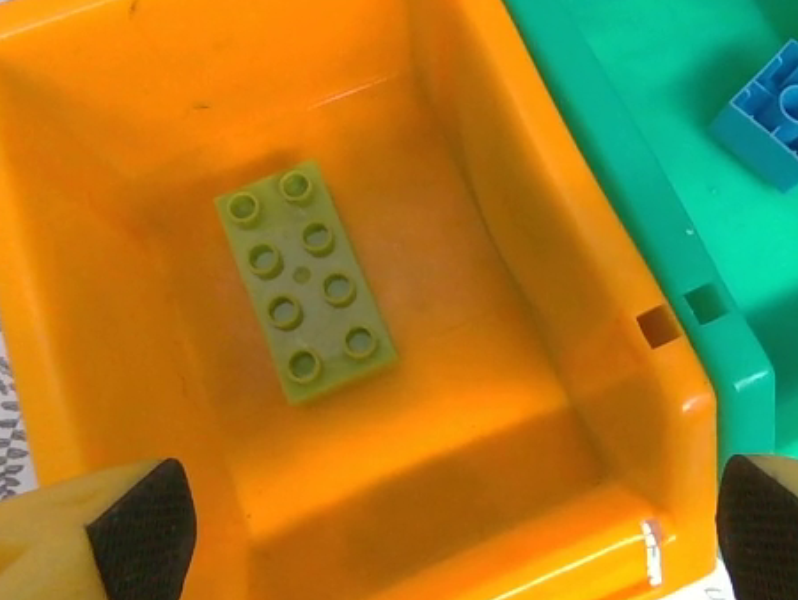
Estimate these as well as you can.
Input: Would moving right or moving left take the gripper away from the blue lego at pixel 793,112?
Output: Left
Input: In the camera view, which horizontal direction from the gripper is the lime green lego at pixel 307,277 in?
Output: Left
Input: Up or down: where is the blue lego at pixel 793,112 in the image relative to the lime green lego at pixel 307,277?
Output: Up
